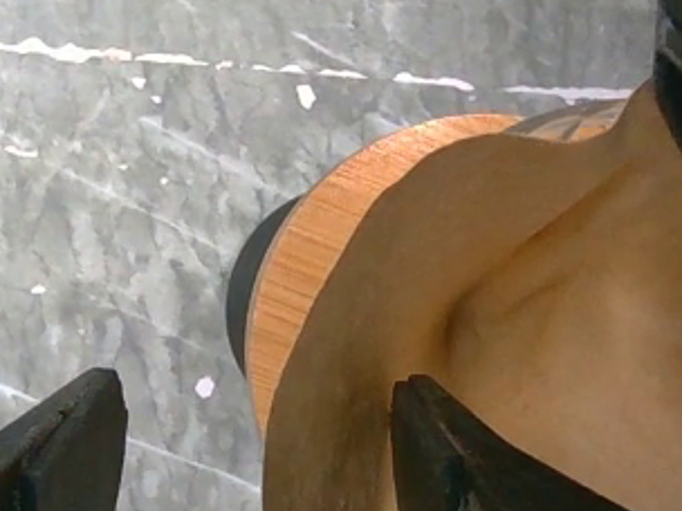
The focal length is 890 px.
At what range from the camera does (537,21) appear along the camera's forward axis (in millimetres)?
342

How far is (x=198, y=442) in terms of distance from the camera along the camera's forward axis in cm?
31.7

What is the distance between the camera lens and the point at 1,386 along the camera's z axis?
302 millimetres

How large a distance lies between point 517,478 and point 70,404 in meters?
0.064

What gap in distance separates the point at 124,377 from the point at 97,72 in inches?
4.27

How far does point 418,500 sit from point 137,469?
8.16 inches

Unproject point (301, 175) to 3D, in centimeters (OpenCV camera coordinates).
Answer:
(-1.5, -2.9, 32.4)

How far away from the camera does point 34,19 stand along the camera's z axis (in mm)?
304

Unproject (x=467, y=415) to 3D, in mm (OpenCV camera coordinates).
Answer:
(17, 22, 120)

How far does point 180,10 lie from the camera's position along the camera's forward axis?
31.4cm

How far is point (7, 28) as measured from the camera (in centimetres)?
30.2

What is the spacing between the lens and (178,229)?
1.033ft

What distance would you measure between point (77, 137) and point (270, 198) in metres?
0.072

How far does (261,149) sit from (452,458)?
0.752 feet

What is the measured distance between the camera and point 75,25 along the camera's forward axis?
1.007ft

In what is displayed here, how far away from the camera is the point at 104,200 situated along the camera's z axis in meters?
0.309

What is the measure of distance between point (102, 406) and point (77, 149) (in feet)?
0.625

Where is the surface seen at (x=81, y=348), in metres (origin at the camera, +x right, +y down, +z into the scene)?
(-0.092, 0.033, 0.308)
